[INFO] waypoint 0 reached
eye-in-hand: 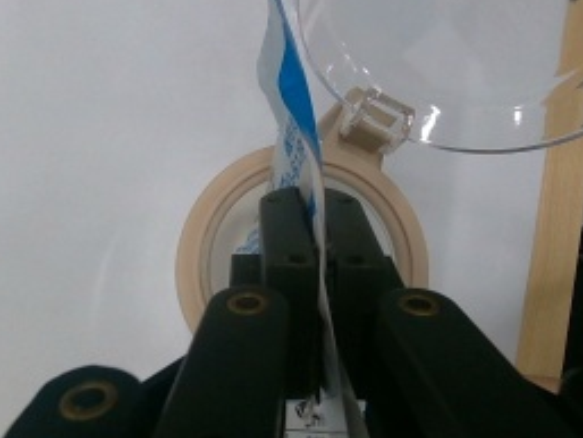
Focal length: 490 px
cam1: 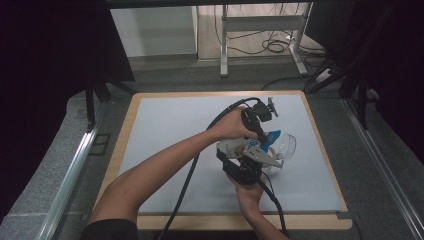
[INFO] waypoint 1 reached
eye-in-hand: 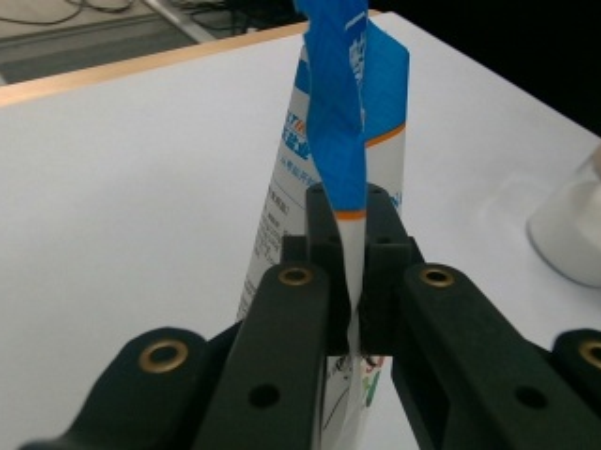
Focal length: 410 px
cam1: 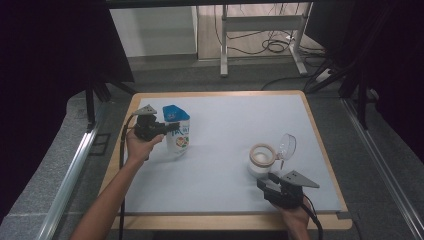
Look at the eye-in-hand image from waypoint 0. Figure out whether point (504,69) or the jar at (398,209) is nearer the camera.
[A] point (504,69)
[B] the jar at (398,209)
[B]

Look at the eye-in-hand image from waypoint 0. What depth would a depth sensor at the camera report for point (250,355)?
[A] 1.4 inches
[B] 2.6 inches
[B]

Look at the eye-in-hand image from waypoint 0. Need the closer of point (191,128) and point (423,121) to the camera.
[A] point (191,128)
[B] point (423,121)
[B]

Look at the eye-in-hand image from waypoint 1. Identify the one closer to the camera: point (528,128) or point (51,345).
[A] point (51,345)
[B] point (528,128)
[A]

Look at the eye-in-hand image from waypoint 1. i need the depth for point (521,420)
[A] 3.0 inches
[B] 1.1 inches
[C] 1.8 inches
[C]

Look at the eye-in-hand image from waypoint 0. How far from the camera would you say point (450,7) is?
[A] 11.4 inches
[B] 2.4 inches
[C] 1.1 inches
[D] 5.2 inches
[A]

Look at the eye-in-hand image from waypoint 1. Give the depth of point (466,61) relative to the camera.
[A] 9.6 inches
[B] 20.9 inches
[B]

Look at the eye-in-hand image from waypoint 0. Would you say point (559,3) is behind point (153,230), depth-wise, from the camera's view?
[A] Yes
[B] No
[A]

